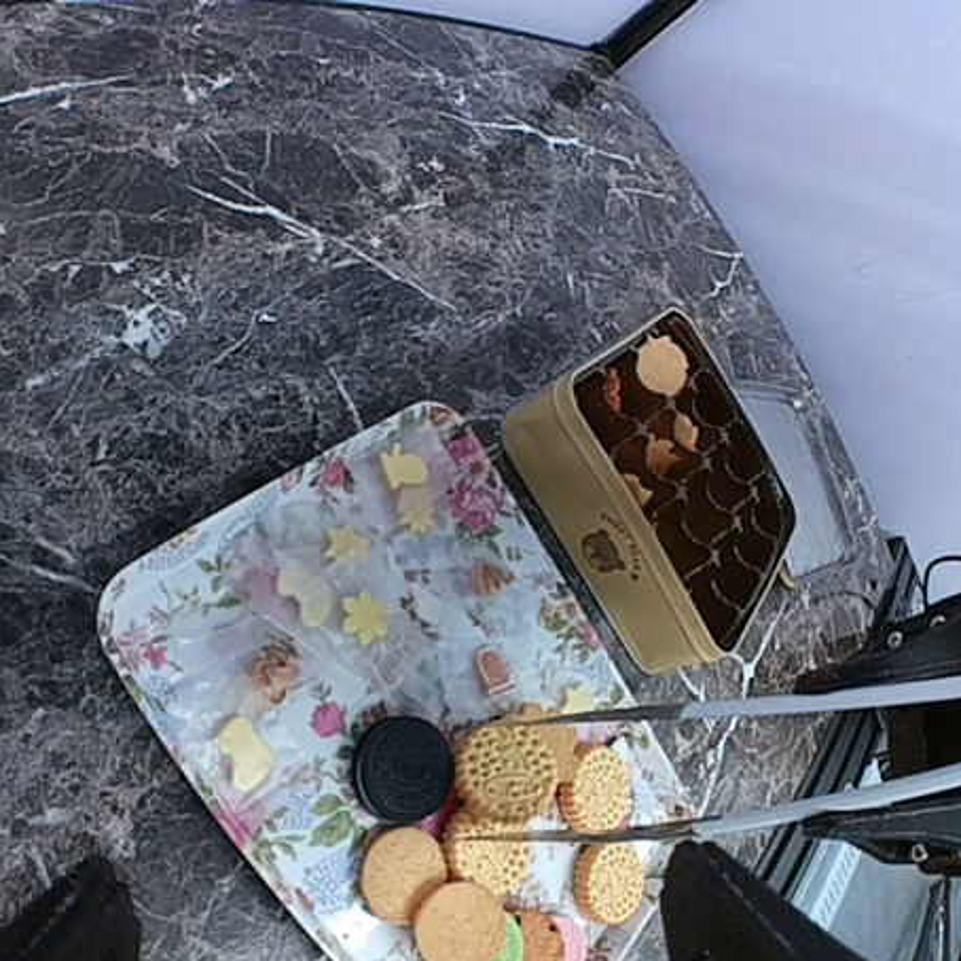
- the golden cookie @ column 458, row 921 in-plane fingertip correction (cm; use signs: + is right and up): [2.7, -18.1]
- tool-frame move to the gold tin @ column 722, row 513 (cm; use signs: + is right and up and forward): [20.5, -8.4, 32.2]
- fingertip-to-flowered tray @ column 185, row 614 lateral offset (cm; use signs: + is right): -8.1
